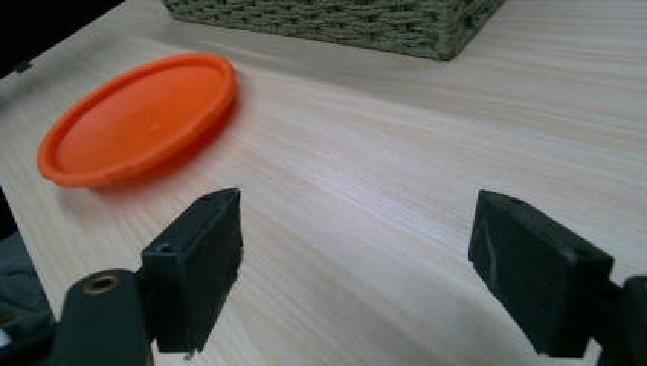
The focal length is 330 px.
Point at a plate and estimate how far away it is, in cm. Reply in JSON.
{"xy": [141, 118], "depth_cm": 26.7}
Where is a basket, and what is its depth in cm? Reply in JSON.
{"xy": [344, 19], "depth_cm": 23.2}
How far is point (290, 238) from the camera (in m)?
0.158
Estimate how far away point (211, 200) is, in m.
0.087
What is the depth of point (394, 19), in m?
0.205
